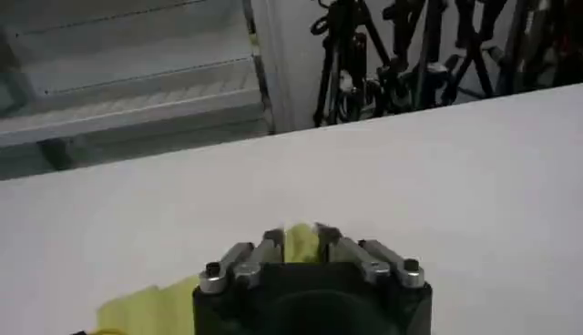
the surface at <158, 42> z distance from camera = 108 centimetres.
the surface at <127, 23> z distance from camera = 105 centimetres.
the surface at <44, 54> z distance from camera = 109 centimetres.
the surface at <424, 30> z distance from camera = 89 centimetres.
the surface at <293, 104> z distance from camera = 132 centimetres.
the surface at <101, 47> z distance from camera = 109 centimetres.
